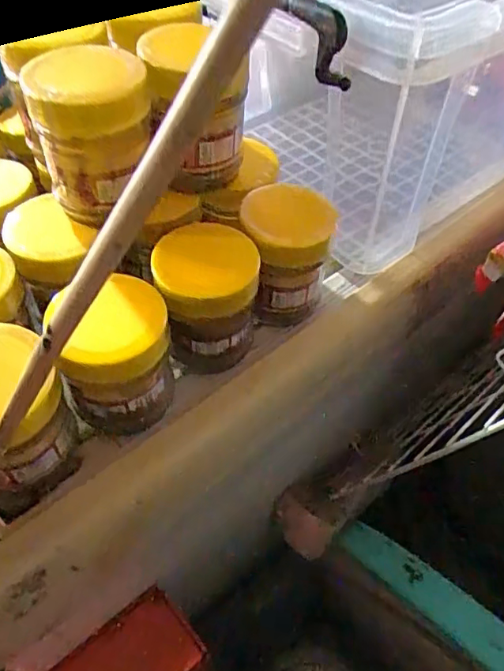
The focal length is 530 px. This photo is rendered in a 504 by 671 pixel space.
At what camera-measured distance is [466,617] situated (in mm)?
465

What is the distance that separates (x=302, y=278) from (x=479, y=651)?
1.140 ft

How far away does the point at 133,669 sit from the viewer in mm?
388

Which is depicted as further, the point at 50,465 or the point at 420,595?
the point at 420,595

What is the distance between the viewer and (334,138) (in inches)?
20.31

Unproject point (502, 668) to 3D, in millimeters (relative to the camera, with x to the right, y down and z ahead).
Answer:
(203, 270, 433)

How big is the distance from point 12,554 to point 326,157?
1.473 ft

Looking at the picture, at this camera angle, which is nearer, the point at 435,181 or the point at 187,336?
the point at 187,336

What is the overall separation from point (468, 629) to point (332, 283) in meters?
0.321

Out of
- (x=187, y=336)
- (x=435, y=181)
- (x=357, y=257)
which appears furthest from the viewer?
(x=435, y=181)

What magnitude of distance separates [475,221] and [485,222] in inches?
0.76

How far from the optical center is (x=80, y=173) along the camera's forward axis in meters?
0.315

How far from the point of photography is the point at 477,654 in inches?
17.46

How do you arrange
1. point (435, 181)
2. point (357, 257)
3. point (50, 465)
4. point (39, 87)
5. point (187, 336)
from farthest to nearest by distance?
point (435, 181) > point (357, 257) > point (187, 336) > point (50, 465) > point (39, 87)

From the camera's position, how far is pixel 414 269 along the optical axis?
447mm

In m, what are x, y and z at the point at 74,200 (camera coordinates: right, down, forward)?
(-0.111, -0.085, 0.334)

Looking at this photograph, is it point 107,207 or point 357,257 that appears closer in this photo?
point 107,207

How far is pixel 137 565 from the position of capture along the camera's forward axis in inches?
14.54

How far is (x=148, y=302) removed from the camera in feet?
1.045

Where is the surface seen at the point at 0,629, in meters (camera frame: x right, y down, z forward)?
(-0.143, 0.167, 0.302)

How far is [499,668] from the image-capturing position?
0.434 metres

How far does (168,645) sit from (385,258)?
0.353 m

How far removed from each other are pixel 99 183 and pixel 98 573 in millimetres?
243
